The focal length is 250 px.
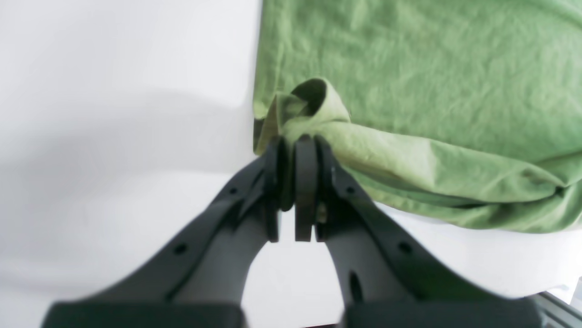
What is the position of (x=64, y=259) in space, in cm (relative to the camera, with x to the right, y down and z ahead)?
(-17.6, 7.1, 18.4)

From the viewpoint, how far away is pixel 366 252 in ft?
0.227

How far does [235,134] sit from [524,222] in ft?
0.872

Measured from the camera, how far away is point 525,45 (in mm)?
201

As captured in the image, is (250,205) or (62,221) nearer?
(250,205)

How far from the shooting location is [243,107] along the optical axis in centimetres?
18.8

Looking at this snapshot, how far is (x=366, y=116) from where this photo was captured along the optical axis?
0.630 feet

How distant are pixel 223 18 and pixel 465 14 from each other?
18.7 cm

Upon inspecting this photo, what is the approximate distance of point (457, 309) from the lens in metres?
0.041

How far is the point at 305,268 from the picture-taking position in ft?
0.668

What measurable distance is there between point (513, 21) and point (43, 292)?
16.72 inches

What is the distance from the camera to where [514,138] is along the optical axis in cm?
21.2

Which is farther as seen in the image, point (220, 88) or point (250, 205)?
point (220, 88)

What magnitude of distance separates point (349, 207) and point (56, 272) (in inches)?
9.23

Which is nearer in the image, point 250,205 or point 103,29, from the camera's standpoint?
point 250,205

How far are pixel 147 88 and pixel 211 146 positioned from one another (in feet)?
0.203

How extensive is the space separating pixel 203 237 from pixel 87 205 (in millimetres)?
177

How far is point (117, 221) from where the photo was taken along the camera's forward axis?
188mm

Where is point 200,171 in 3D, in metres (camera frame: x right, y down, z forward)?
(-0.074, 0.004, 0.190)

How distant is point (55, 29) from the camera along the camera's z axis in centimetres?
16.9

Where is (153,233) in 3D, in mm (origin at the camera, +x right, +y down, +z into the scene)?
(-111, 52, 192)
